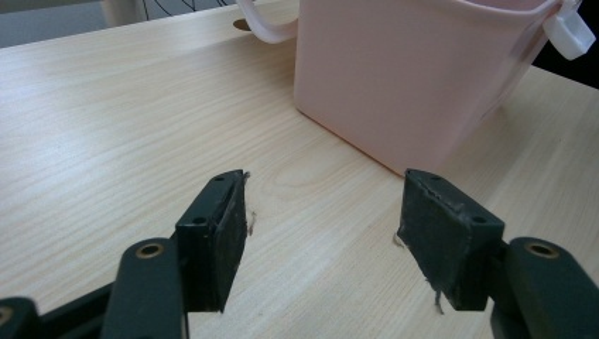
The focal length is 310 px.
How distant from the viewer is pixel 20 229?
0.181 metres

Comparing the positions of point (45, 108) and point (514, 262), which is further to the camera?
point (45, 108)

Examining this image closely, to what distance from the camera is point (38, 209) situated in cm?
19.2

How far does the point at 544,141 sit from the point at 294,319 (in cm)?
30.8

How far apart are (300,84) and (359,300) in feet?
0.608

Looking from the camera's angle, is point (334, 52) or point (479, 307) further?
point (334, 52)

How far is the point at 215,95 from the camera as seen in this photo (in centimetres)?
30.4

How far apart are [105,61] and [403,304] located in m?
0.366

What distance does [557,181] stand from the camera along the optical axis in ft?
0.865

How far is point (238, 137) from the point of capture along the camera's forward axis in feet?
0.857

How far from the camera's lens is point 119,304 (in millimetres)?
52

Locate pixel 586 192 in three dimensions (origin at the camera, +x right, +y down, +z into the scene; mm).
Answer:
(243, 20, 257)

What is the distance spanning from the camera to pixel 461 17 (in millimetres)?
157

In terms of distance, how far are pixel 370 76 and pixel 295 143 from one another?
83mm

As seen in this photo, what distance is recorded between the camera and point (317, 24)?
0.751ft

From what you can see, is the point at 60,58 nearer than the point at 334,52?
No

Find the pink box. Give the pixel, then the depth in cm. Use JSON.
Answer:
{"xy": [416, 78], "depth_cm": 19.2}

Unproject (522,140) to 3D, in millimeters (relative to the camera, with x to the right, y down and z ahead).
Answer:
(222, -29, 304)
